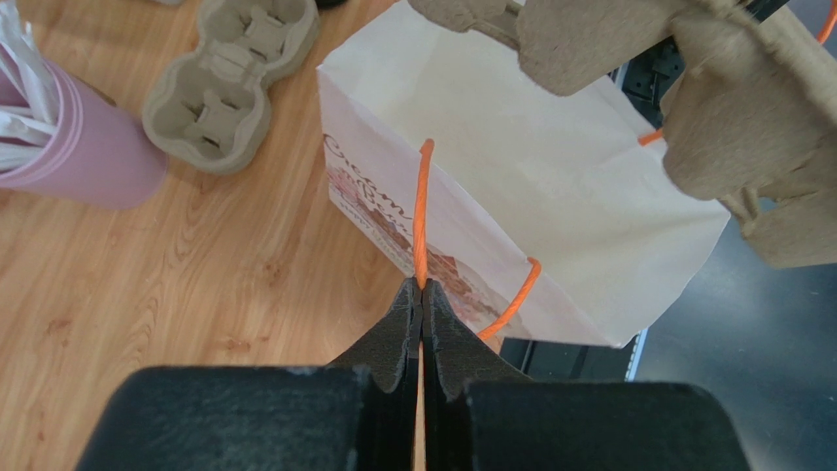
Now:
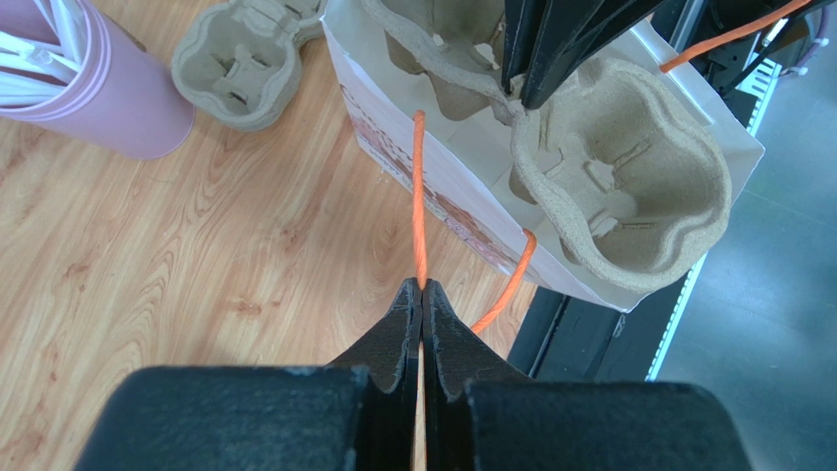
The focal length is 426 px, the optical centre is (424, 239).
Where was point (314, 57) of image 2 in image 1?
[281, 96]
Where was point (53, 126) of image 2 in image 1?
[30, 188]
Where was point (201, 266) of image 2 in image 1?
[186, 309]
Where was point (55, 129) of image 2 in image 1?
[31, 190]
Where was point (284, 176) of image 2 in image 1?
[262, 213]
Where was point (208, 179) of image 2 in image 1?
[186, 223]
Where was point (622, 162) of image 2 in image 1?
moved
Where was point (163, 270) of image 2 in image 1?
[148, 317]
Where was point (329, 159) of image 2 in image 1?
[305, 192]
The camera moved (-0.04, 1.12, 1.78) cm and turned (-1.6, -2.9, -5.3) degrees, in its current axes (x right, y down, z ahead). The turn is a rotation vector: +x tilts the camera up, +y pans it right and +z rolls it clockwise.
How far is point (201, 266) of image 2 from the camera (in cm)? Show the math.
In image 1: (186, 309)
Lens distortion: small
Corrected for the turn = (186, 309) rotated by (1.6, 2.9, 5.3) degrees = (210, 275)
Shift in x = 210 - 201 = 9 px, too small to triangulate
Estimated depth ~ 45.6 cm
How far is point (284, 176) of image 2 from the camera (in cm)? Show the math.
In image 1: (262, 213)
Lens distortion: small
Corrected for the turn = (262, 213) rotated by (1.6, 2.9, 5.3) degrees = (289, 188)
Shift in y = 188 - 176 = 12 px
Pixels from centre = 188 - 239 = -51 px
Depth = (focal length * move down - pixels from centre * move ahead) / shift = (426 * 1.12 - (-51) * 1.78) / 12 = (477.12 - (-90.78)) / 12 = 567.9 / 12 = 47.3 cm
